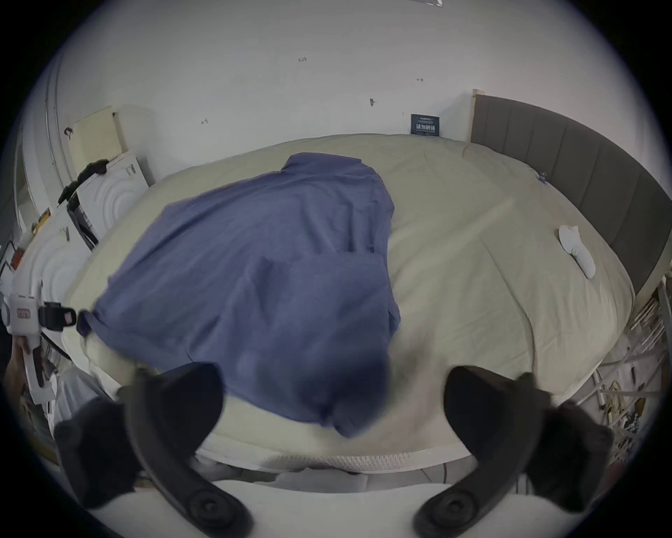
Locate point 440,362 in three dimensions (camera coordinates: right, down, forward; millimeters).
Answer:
(100, 89, 160)

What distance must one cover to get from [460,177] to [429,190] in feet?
0.660

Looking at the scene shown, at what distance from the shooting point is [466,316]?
0.190 m

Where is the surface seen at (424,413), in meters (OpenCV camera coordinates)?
(0.075, 0.122, 0.129)

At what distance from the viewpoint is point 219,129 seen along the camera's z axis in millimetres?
847

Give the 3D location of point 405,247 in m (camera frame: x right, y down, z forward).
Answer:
(0.105, -0.034, 0.291)

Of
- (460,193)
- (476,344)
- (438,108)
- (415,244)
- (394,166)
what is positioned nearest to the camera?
(476,344)

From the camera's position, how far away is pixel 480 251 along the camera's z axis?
0.869 feet

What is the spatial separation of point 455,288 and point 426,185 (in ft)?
1.191

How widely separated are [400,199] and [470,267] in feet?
0.763

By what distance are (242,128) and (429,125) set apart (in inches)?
42.37

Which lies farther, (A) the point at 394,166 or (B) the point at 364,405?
(A) the point at 394,166

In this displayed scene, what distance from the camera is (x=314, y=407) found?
144 mm

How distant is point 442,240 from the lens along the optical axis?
0.967 ft

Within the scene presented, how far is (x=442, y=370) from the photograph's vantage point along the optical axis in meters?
0.154

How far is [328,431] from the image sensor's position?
0.428 ft

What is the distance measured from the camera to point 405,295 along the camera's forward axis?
0.738ft

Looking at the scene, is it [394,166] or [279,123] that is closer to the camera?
[394,166]

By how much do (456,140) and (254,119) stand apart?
3.914ft

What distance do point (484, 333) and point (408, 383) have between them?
0.340ft

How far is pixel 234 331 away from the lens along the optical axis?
192 millimetres

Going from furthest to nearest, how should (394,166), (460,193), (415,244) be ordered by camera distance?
(394,166), (460,193), (415,244)

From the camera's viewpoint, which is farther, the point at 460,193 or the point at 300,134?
the point at 300,134
